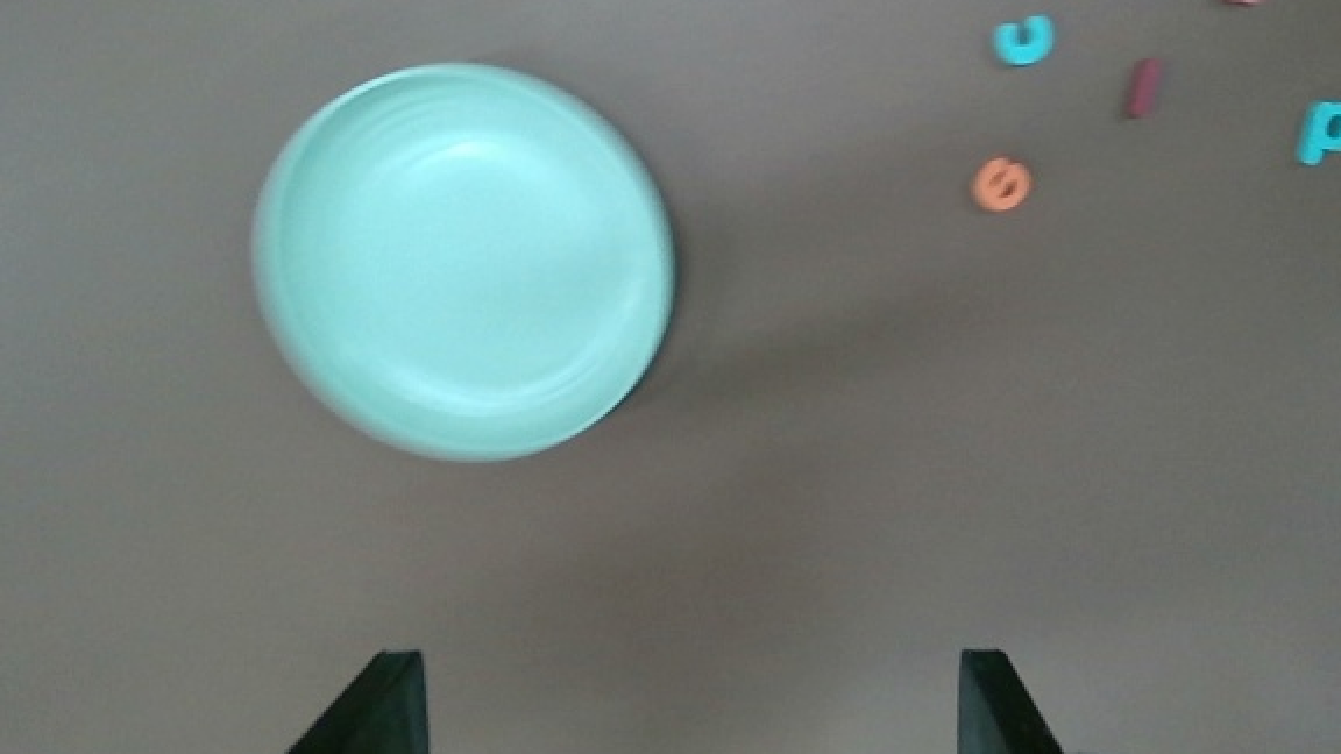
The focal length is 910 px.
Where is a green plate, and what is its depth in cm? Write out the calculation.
Pixel: (462, 243)
Endpoints: (463, 66), (463, 459)
Span in the image = 459 - 66 = 393 px
Actual span: about 19.8 cm
Depth = focal length * actual span / span in the image = 910 * 19.8 / 393 = 45.8 cm
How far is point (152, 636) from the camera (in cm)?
52.4
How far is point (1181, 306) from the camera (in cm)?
48.7
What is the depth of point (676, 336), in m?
0.482
